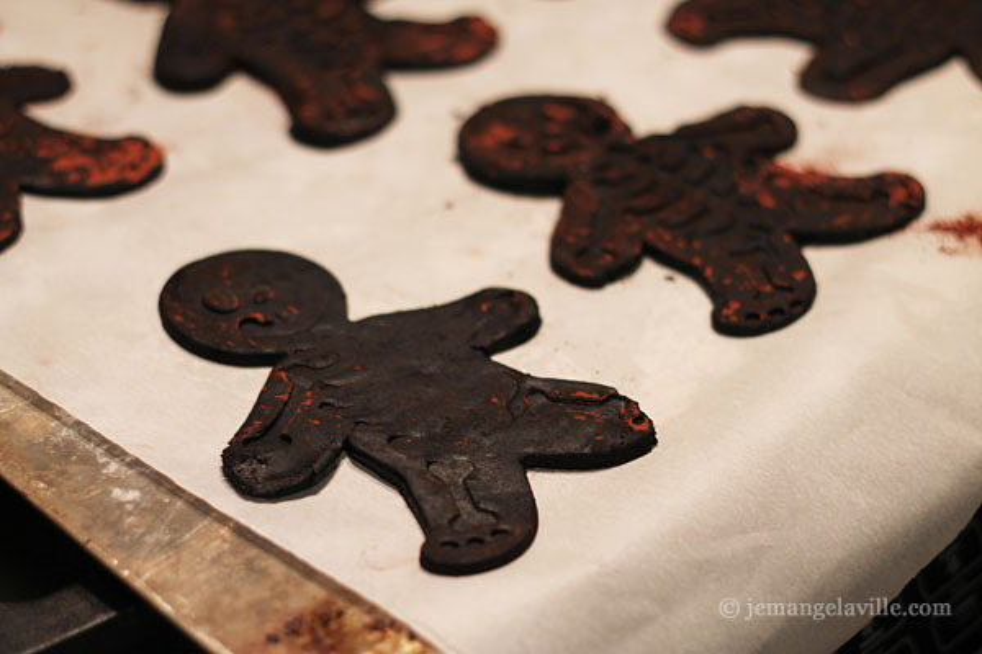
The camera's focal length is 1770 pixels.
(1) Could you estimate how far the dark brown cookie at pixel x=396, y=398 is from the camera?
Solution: The depth is 37.5 cm.
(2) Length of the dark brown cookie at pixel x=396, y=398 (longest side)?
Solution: My estimate is 10.3 cm.
